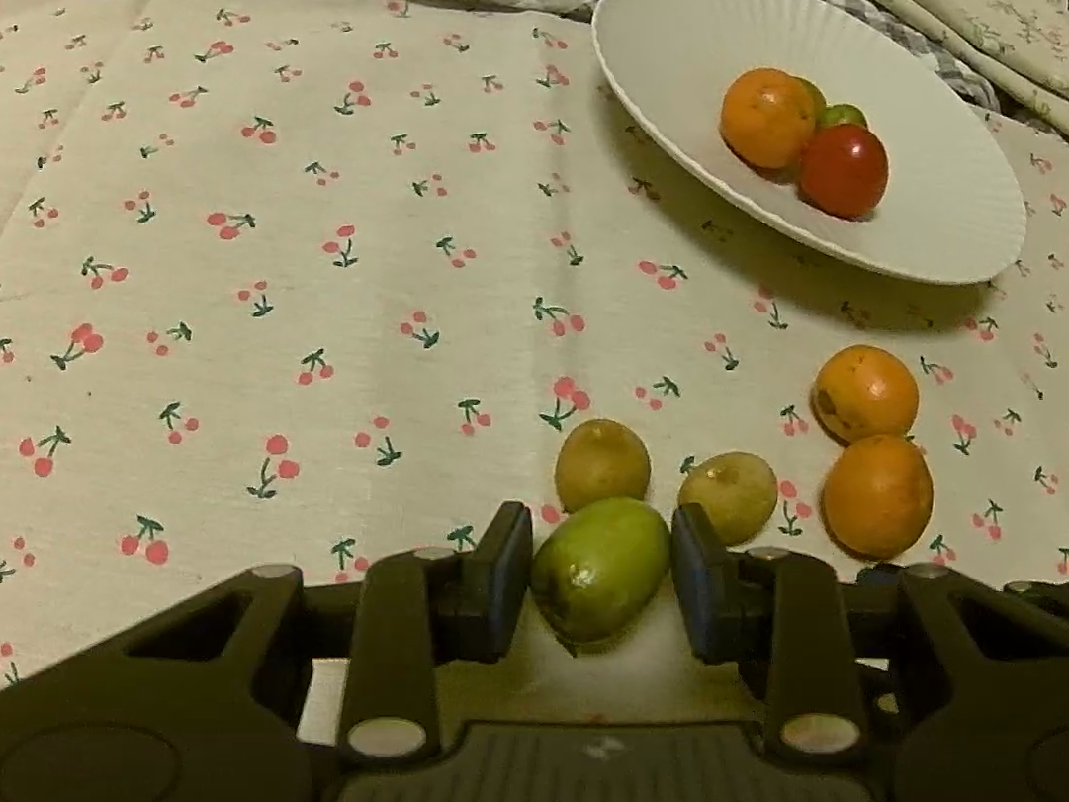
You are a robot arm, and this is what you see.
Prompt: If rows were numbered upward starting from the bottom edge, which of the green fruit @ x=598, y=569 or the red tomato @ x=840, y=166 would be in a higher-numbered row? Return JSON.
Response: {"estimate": "the red tomato"}

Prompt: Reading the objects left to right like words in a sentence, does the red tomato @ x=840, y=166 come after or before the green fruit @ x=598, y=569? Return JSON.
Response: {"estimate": "after"}

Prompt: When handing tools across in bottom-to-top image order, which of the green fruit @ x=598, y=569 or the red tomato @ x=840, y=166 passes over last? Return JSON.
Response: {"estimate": "the red tomato"}

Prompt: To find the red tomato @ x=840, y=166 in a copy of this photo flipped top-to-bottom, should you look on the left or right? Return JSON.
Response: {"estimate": "right"}

